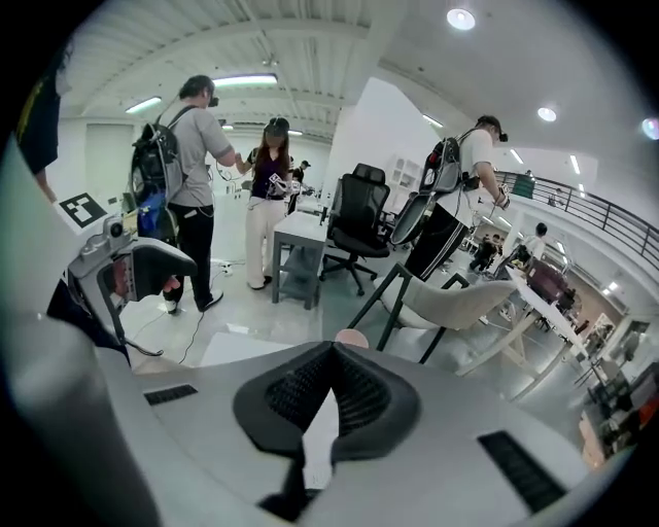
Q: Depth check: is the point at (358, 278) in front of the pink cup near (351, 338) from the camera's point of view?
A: No.
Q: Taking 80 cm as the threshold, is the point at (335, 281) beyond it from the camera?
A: Yes.
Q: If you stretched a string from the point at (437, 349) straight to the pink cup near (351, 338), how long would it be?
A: 123 cm.
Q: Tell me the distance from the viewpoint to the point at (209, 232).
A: 95 cm.
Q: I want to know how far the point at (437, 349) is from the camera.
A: 108 cm.
